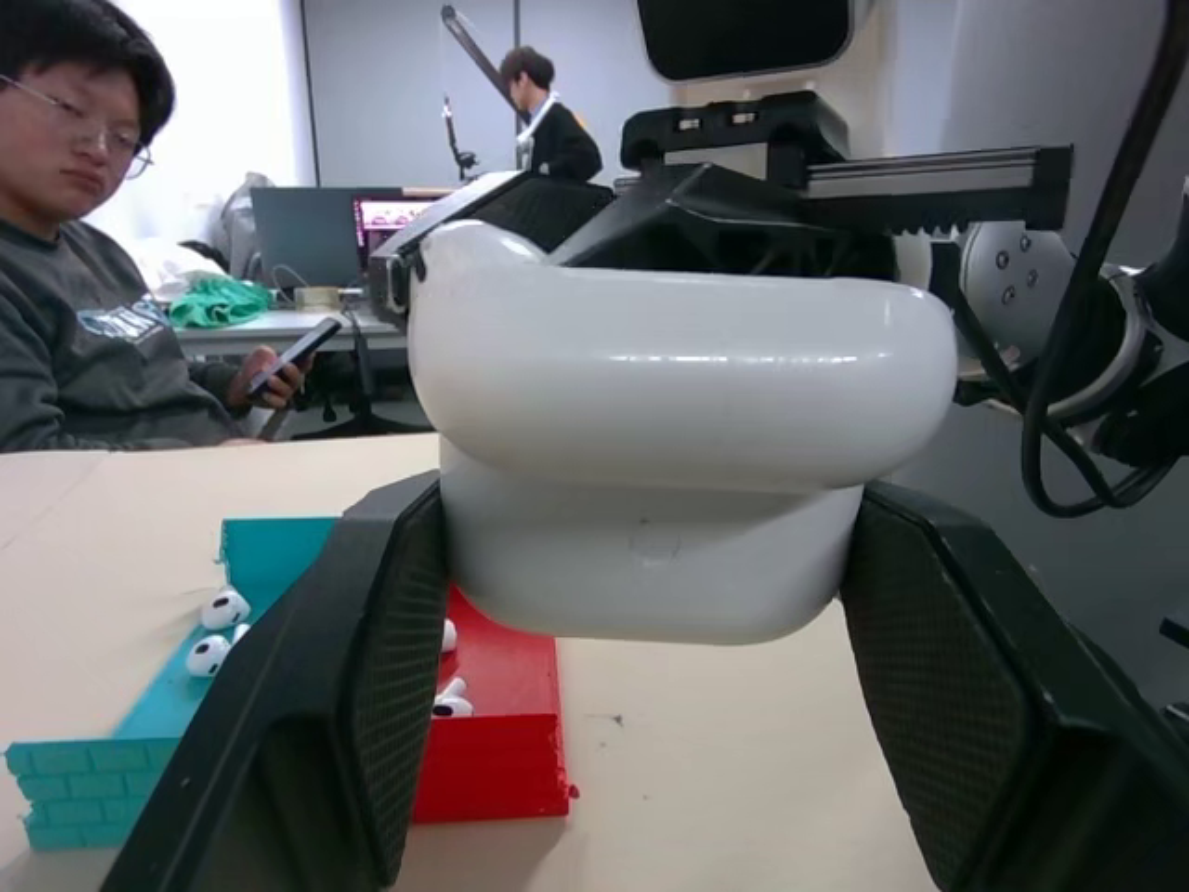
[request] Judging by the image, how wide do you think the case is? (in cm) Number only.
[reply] 4.5
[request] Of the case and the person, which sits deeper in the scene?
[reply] person
